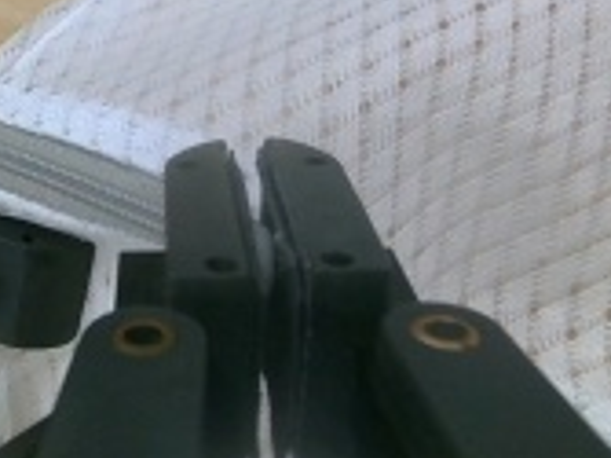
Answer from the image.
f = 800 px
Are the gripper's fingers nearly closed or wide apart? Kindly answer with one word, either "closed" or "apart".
Closed
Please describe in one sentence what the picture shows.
The picture shows the dark fingers of a gripper above a white, mesh-like fabric, with a grey strip running along the left side.
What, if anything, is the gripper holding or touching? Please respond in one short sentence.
The gripper does not appear to be holding any object.
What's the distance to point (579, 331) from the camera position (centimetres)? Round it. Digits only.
14
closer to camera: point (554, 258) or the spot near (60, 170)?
spot near (60, 170)
